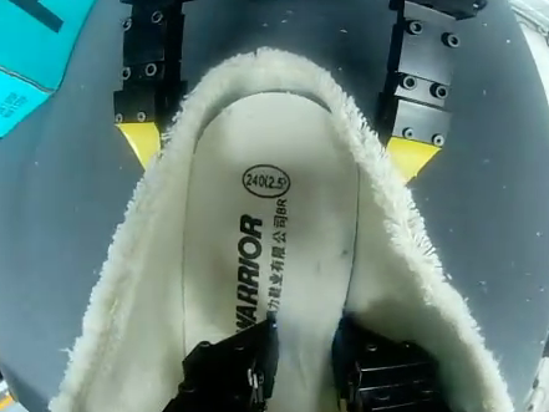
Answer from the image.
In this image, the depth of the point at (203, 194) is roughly 10cm.
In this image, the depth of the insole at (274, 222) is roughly 10cm.
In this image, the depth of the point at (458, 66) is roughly 11cm.
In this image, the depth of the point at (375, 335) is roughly 8cm.
